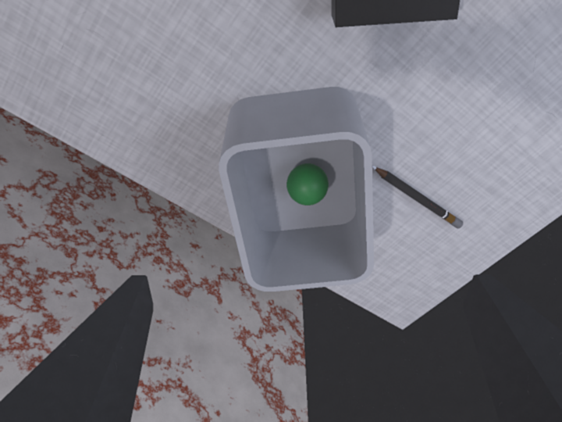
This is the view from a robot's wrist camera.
**Question:** For this image, is the bin at (264, 205) less than 1 meter away from the camera? Write 1 for yes and 0 for no.
**Answer:** 1

**Question:** What depth would a depth sensor at the camera report for the surface at (328, 362)?
**Answer:** Looking through the camera, the surface at (328, 362) is about 1.949 meters away.

**Question:** Quick sanity check: the surface at (168, 388) more than 0.34 meters out from the camera? Write 1 for yes and 0 for no.
**Answer:** 1

